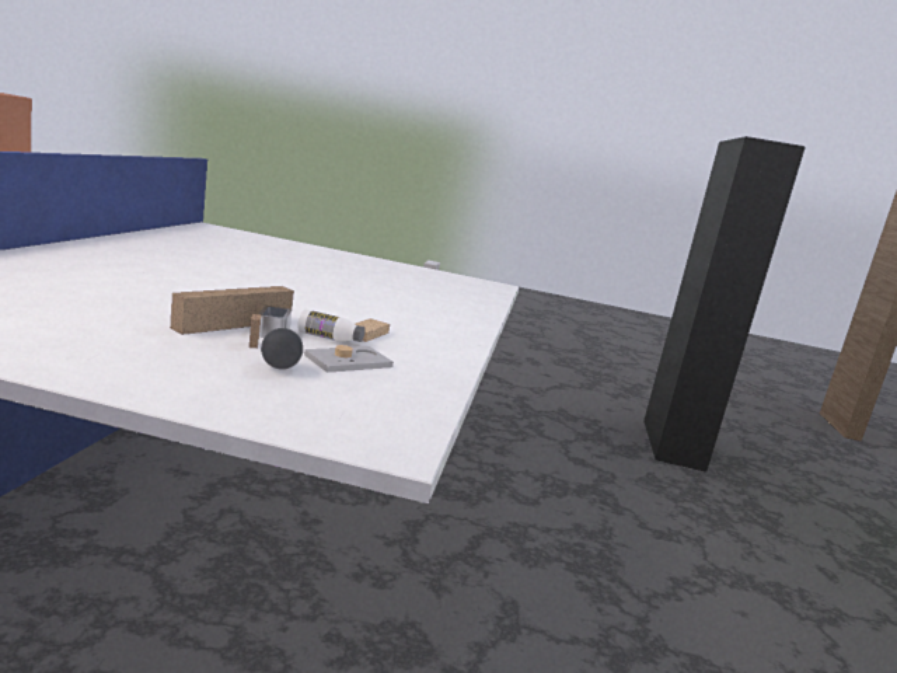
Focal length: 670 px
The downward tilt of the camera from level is 15°.
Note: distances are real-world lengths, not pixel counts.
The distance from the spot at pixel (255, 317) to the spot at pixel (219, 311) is 9.6cm.
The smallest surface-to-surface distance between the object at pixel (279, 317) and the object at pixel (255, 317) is 3.3cm.
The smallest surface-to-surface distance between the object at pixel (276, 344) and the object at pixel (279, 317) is 11.5cm.
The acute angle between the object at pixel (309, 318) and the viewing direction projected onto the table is 79°.
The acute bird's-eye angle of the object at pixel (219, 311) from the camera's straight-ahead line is 36°.
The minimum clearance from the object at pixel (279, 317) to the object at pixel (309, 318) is 1.6cm.
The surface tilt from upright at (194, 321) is 0°.
